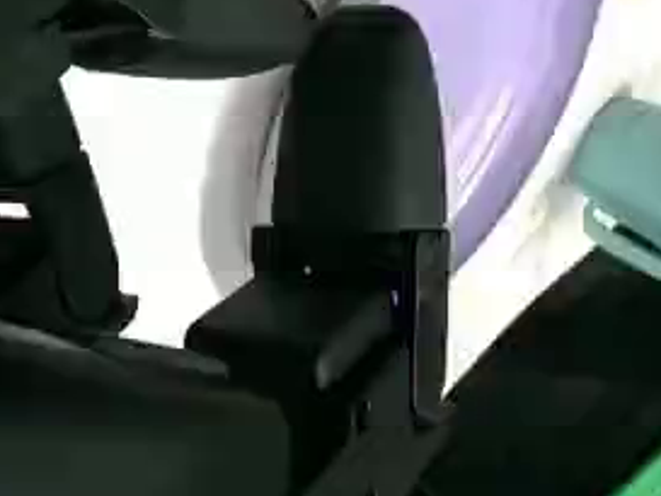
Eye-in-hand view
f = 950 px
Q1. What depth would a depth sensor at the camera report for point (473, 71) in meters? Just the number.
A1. 0.387

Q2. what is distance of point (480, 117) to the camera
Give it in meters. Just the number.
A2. 0.409

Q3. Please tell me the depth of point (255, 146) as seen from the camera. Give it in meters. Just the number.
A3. 0.306

